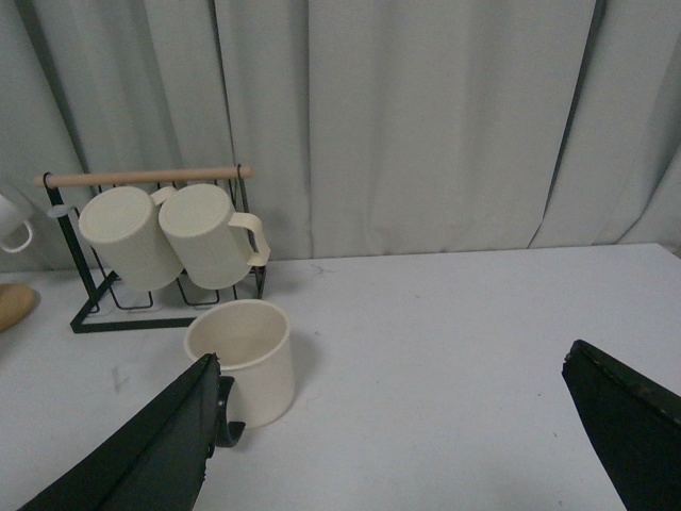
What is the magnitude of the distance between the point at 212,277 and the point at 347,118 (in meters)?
0.243

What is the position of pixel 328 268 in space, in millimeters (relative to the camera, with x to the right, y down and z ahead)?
(-19, 12, 628)

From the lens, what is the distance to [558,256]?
0.645 metres

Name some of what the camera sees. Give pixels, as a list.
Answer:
- cup [251,361]

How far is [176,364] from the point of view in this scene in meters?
0.464

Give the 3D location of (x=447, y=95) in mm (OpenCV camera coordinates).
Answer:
(126, -197, 503)

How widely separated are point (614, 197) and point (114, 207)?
642 mm

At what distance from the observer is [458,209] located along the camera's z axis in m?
0.600

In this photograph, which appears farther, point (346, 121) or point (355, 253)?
point (355, 253)

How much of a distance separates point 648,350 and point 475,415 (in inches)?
9.09

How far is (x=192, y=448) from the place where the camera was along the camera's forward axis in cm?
8.4

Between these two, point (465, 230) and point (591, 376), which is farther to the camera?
point (465, 230)

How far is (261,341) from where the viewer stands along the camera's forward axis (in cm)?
44.0

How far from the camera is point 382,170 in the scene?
554 millimetres

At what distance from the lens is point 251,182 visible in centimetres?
55.0

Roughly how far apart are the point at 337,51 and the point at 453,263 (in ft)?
1.104

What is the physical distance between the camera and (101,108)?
0.495m

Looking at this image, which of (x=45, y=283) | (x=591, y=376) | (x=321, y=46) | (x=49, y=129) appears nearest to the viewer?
(x=591, y=376)
